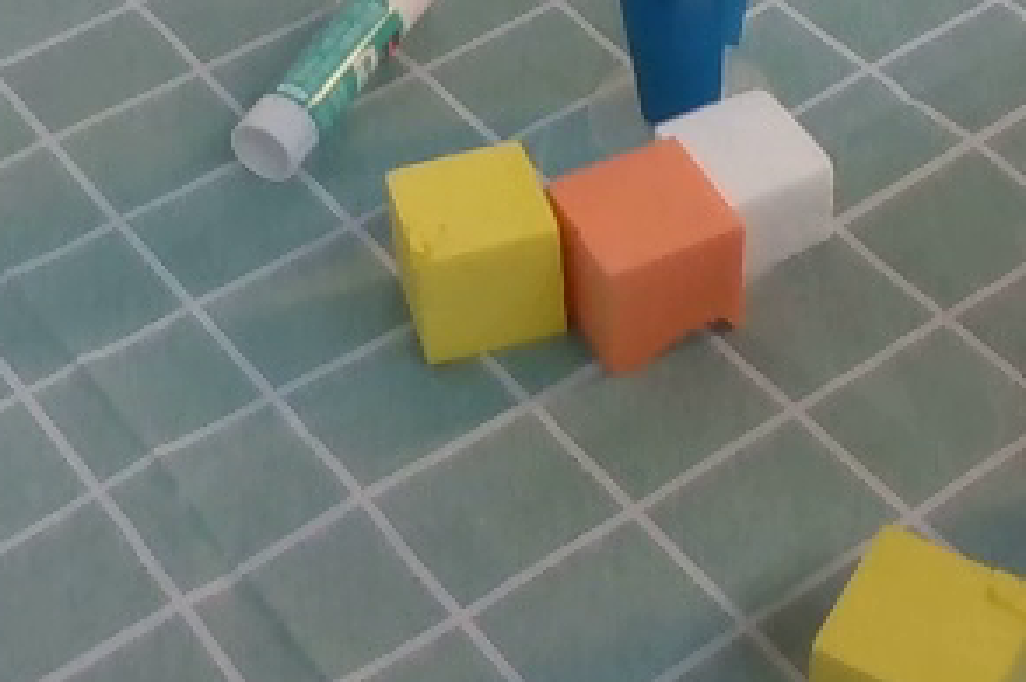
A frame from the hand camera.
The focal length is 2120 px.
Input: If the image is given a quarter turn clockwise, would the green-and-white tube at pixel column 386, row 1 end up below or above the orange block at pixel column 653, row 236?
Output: Above
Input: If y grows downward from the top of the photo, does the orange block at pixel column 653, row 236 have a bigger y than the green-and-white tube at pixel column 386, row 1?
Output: Yes
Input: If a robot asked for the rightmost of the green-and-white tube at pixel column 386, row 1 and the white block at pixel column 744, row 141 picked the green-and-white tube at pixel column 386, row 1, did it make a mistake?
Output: Yes
